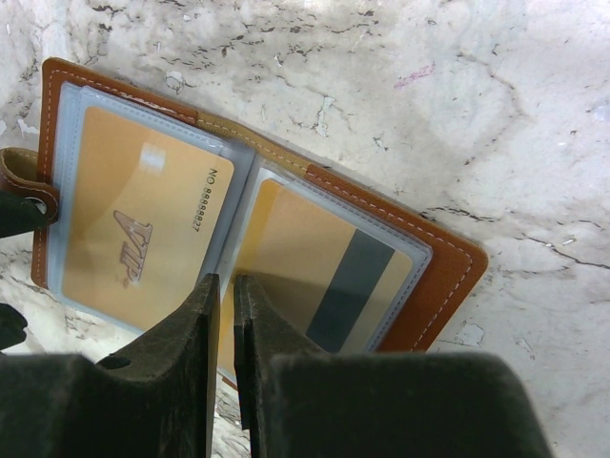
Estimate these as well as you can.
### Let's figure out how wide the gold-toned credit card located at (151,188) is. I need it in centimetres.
About 5.4 cm, judging by the image.

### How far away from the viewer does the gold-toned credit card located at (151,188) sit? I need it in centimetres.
Depth: 14.5 cm.

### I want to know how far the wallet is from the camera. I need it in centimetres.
Around 14.5 cm.

